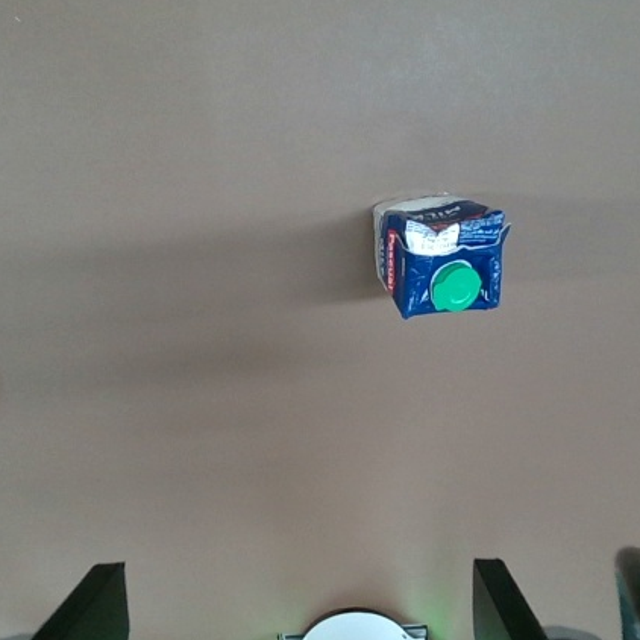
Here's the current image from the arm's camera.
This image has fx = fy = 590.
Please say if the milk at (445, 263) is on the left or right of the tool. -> I'd say right.
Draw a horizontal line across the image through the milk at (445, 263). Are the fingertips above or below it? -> The fingertips appear below the milk at (445, 263) in the image.
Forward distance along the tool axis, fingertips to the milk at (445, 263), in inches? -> Roughly 8.9 inches ahead of the tips.
